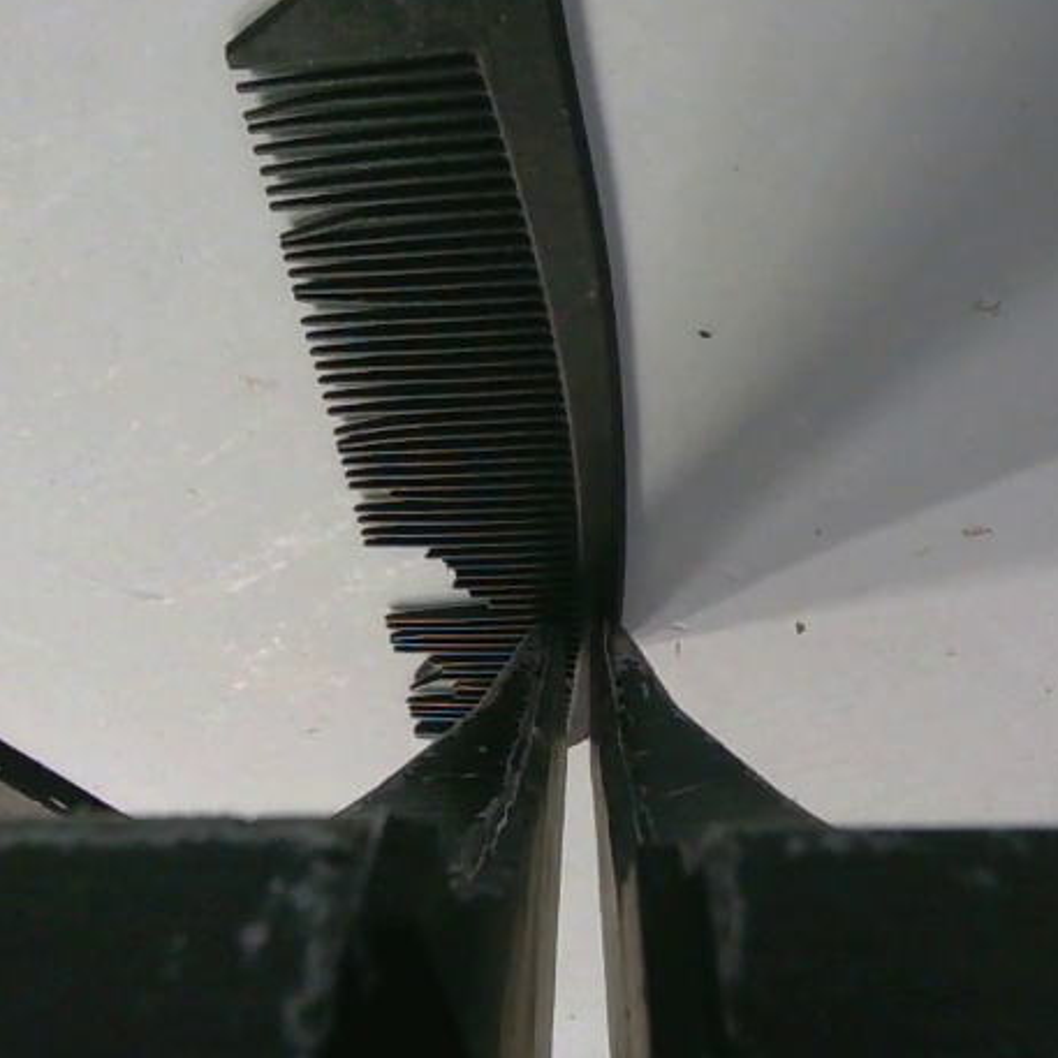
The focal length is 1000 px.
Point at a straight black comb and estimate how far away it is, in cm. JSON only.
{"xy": [403, 61], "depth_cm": 9.6}
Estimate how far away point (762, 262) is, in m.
0.11
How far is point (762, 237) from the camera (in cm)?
10.9
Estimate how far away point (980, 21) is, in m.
0.09
